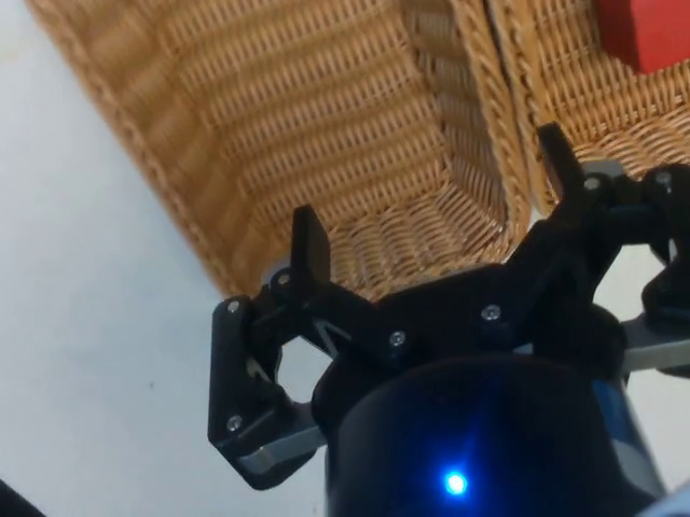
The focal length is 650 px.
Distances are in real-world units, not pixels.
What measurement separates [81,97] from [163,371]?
22.7 centimetres

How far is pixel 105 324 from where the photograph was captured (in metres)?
0.494

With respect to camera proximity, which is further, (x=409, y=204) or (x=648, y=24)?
(x=409, y=204)

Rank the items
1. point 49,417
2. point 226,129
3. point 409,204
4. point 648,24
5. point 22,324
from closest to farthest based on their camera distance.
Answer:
1. point 648,24
2. point 226,129
3. point 409,204
4. point 22,324
5. point 49,417

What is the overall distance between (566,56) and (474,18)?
9.8 centimetres

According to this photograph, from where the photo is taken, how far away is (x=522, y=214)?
15.58 inches

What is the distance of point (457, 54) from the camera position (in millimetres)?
352

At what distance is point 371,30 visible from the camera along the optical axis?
381 mm

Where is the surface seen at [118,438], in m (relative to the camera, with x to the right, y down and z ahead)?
(-0.197, 0.145, 0.567)

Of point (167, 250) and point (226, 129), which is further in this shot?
point (167, 250)

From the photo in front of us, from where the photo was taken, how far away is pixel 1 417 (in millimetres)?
542

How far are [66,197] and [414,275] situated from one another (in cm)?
23.2

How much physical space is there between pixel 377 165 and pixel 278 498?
0.362 m

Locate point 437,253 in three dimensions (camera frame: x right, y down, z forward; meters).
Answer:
(0.059, -0.011, 0.428)

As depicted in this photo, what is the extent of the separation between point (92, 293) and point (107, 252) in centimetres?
3.9

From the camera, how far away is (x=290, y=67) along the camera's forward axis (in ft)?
1.277

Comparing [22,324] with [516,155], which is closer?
[516,155]

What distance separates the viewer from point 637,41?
1.127ft

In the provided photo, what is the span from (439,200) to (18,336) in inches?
12.86

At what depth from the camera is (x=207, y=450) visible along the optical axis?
585 mm

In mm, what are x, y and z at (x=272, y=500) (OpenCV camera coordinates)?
(-72, 221, 633)

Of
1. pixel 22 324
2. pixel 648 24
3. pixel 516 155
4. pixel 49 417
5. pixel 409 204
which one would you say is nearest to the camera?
pixel 648 24

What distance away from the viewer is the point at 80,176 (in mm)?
422
